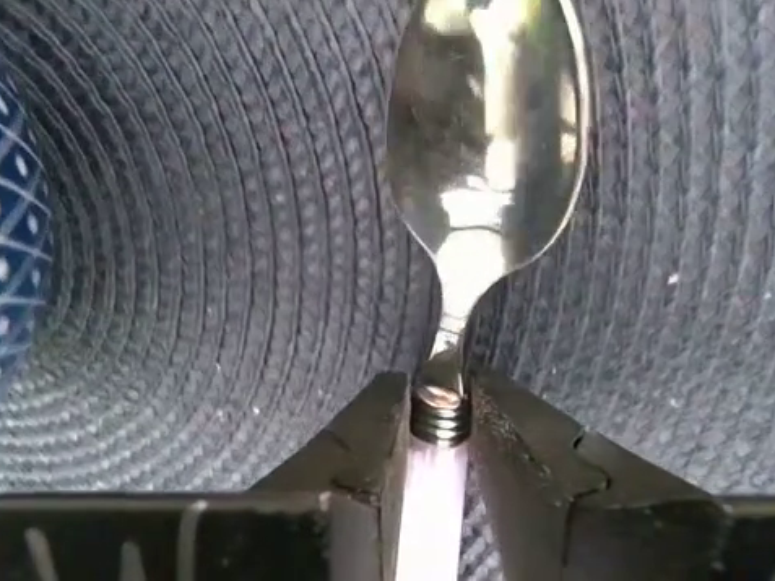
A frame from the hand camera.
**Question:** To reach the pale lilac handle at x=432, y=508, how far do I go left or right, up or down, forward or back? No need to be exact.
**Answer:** 0 cm to the left; 2 cm down; 2 cm back.

